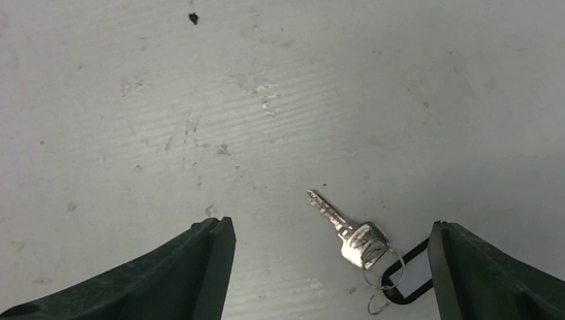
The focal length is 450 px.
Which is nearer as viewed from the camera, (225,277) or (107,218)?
(225,277)

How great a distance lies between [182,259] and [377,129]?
15.8 centimetres

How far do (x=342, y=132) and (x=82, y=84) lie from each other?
146 mm

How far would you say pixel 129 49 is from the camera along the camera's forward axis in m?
0.259

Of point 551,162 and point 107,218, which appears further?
point 107,218

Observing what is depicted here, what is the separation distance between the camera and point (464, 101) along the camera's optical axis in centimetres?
23.4

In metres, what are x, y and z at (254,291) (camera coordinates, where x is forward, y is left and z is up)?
(0.250, 0.015, -0.073)

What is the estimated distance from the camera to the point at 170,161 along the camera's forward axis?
25.6 cm

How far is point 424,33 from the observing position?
0.777 feet

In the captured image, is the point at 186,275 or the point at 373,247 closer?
the point at 186,275

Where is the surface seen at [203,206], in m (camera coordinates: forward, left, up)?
(0.254, 0.042, -0.026)

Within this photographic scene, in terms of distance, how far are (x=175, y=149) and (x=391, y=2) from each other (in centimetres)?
14.3

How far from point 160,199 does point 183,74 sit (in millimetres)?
70

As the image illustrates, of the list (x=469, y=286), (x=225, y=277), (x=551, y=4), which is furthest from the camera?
(x=551, y=4)

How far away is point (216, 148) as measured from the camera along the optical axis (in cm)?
25.3

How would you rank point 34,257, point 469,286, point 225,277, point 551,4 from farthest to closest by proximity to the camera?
point 34,257
point 551,4
point 225,277
point 469,286

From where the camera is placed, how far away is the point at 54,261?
0.266 metres

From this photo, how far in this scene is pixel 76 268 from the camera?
10.41 inches

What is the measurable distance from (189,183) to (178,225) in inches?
0.96

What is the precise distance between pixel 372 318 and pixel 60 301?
0.630 feet

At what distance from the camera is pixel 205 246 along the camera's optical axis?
125mm

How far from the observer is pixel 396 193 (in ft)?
0.785

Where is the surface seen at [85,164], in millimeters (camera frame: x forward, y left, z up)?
(263, 108, -3)
